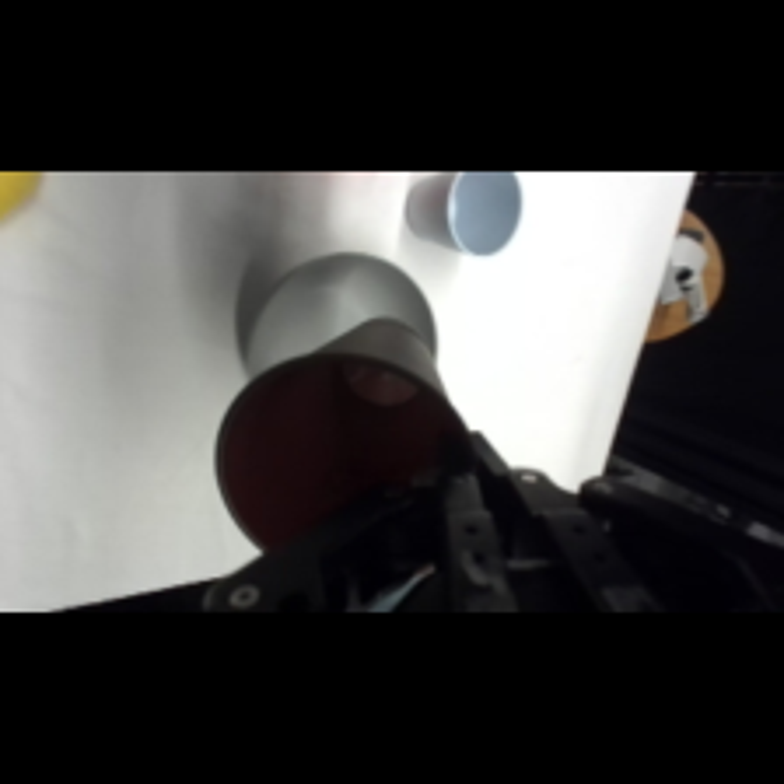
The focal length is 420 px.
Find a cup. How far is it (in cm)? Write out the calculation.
Pixel: (474, 215)
Edge pixels: (407, 213), (519, 213)
Apparent span = 519 - 407 = 112 px
Physical span ≈ 10.3 cm
Depth = focal length × physical span / apparent span = 420 × 10.3 / 112 = 38.6 cm
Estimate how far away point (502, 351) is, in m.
0.531
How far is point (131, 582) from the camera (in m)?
0.400
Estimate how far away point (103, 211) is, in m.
0.301
